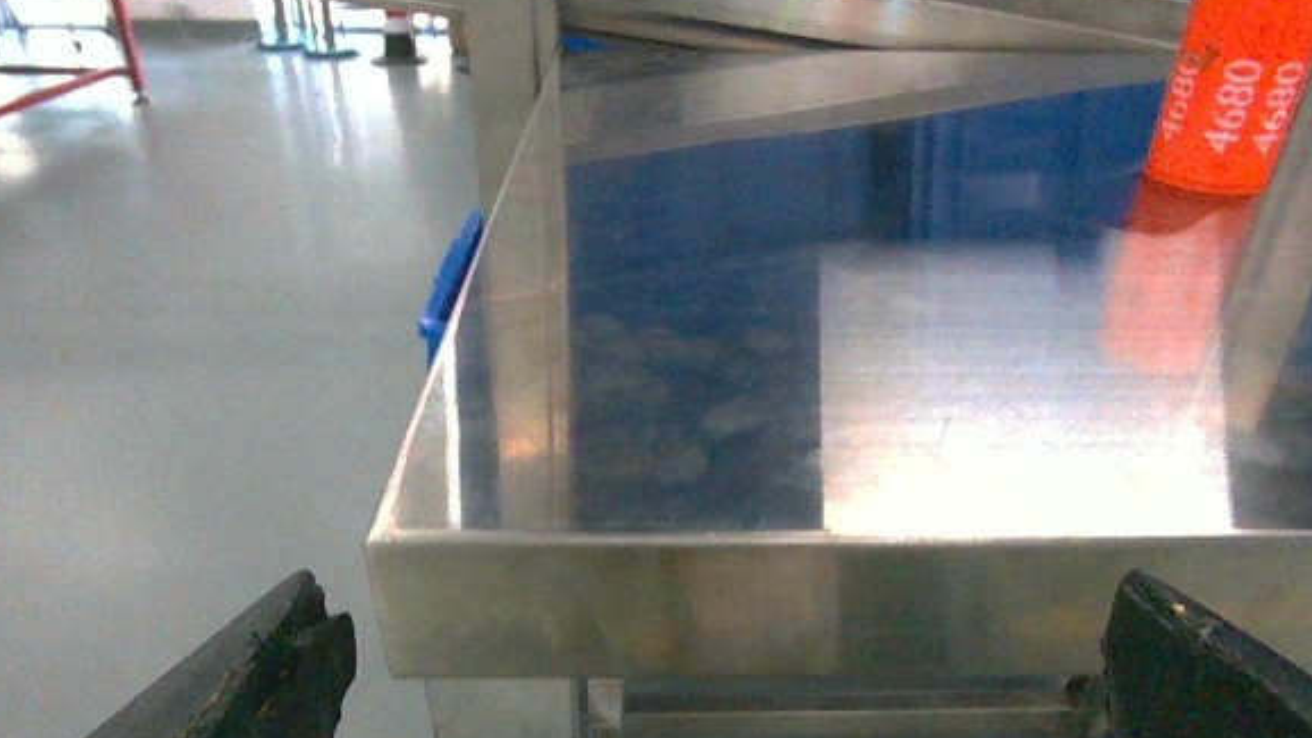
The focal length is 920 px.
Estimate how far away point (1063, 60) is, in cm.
64.8
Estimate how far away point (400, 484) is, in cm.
20.7
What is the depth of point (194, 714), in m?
0.074
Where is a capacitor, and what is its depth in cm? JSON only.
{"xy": [1242, 80], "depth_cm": 36.1}
